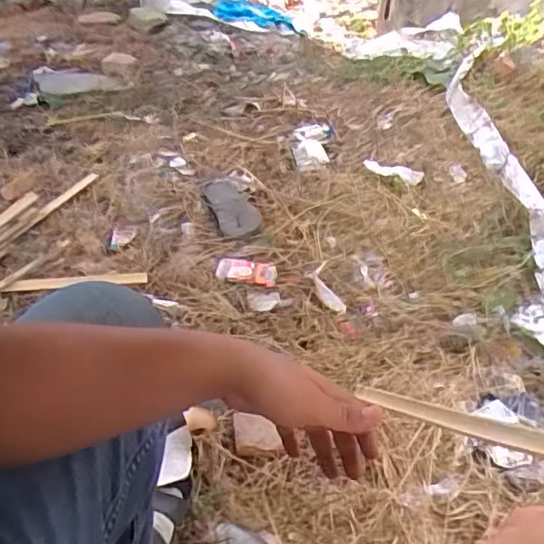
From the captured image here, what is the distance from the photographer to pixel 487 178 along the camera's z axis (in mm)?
1439

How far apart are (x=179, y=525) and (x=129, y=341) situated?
48.0 centimetres

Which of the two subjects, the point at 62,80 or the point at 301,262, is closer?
the point at 301,262

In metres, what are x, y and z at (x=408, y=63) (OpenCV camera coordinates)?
(0.477, -0.730, 1.982)

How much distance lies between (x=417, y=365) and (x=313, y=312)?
0.780 feet

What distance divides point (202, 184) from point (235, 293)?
16.30 inches

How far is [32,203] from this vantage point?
54.52 inches

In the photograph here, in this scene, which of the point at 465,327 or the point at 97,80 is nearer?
the point at 465,327

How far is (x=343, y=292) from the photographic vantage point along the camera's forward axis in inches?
47.94

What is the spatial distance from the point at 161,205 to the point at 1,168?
433 mm

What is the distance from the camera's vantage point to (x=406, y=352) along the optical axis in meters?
1.042

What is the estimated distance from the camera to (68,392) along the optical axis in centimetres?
44.6

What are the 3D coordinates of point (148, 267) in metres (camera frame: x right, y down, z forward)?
(-0.275, -0.011, 1.262)

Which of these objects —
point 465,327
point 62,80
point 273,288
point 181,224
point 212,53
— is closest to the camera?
point 465,327

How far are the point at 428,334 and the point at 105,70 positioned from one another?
154.5cm

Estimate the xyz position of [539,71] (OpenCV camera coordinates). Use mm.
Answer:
(776, -581, 1643)

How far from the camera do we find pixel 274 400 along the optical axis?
0.461m

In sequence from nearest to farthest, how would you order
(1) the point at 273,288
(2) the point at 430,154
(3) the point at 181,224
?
1. (1) the point at 273,288
2. (3) the point at 181,224
3. (2) the point at 430,154

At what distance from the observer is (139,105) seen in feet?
5.859

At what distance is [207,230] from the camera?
1.371 meters

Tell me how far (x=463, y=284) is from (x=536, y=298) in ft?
0.484

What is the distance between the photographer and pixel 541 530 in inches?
13.05

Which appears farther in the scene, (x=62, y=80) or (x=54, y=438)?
(x=62, y=80)
